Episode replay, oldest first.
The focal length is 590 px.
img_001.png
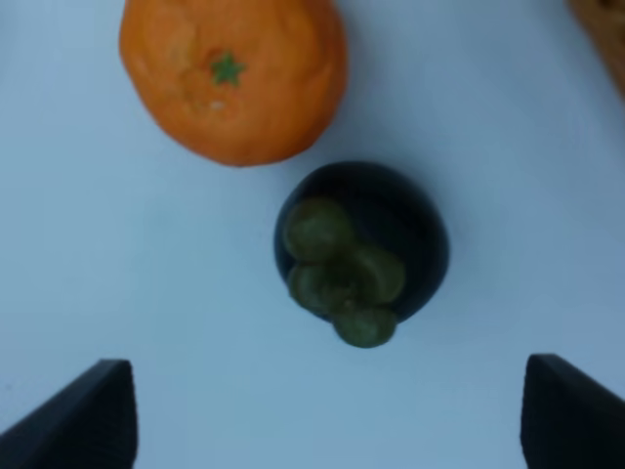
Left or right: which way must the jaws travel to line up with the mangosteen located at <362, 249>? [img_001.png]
right
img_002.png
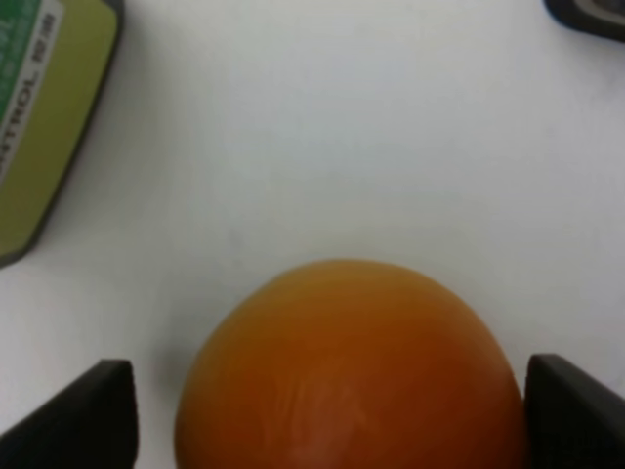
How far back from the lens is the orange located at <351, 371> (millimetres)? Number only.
92
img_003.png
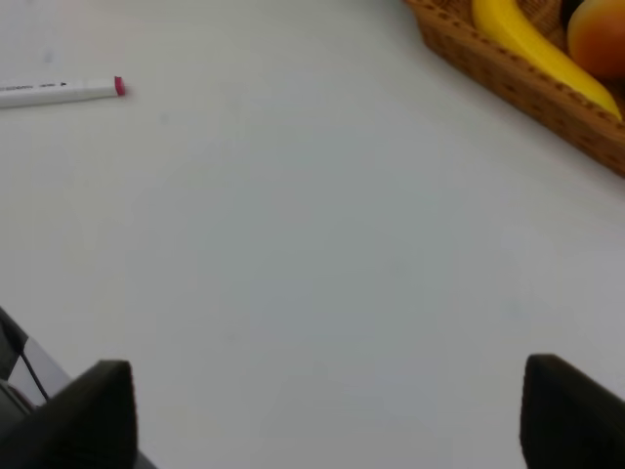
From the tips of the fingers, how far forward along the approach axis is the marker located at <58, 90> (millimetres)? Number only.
384
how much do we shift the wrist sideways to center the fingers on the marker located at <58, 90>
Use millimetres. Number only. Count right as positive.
-204
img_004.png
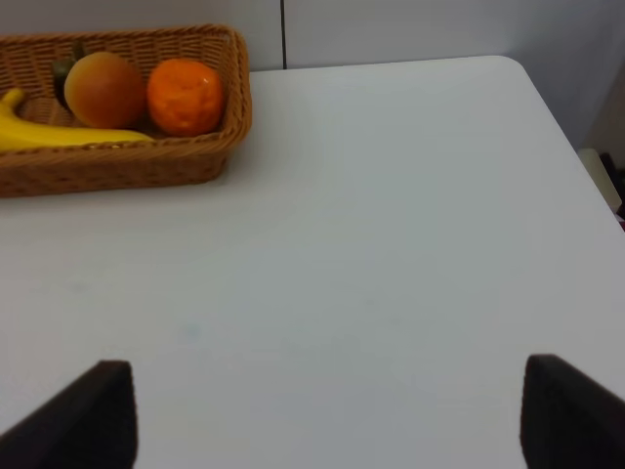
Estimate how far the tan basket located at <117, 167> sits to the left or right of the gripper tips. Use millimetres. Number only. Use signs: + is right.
-157
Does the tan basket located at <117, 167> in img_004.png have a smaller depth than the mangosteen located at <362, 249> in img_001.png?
no
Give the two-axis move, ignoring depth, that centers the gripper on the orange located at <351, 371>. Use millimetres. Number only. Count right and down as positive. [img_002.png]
2, -20
